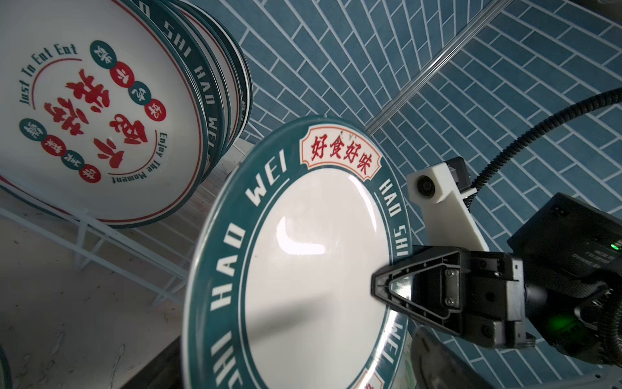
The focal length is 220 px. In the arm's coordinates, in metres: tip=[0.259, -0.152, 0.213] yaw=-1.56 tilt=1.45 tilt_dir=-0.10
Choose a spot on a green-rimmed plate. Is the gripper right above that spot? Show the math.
Green-rimmed plate: pixel (286, 322)
Where the gripper would land: (276, 353)
Offset right in the image: about -0.001 m
Offset up in the image: about 0.011 m
Image right, in the arm's axes = (cos(yaw), sin(yaw)) = (cos(-1.56), sin(-1.56)) = (0.011, -1.000)
Image up, in the arm's axes = (-sin(yaw), cos(yaw)) = (1.000, 0.011)
Move = offset right * image right + offset up * image up = -0.001 * (0.011, -1.000) + 0.011 * (1.000, 0.011) = (0.011, 0.001) m
Target = tip + move = (0.259, -0.152) + (0.011, 0.001) = (0.270, -0.151) m
Length of the move = sqrt(0.011^2 + 0.001^2) = 0.011 m
Lined up (within 0.02 m)? 0.011 < 0.02, so yes
